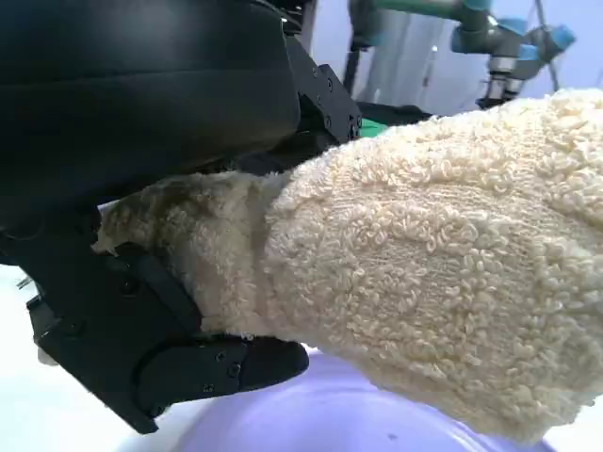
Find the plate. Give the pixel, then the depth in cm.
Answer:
(311,418), 21.0 cm

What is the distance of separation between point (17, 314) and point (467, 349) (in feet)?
1.018

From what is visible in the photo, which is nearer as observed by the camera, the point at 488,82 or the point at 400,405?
the point at 400,405

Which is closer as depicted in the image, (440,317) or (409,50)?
(440,317)

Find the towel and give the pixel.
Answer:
[424, 273]

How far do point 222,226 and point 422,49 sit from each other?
1.871 metres

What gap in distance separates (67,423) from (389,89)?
5.815 feet

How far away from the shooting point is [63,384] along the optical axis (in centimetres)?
21.4

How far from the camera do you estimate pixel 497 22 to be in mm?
982

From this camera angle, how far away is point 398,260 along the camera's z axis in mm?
75

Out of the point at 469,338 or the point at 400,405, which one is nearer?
the point at 469,338

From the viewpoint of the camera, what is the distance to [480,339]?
0.231 ft

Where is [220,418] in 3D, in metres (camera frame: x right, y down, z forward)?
(-0.043, 0.097, 0.185)

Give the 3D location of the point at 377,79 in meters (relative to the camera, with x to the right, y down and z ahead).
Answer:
(0.318, -0.666, 1.657)

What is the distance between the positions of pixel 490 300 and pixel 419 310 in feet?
0.043

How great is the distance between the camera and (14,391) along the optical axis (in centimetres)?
20.6

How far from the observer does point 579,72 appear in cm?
144.1

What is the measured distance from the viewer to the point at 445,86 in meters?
1.725

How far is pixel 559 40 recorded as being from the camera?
1086mm
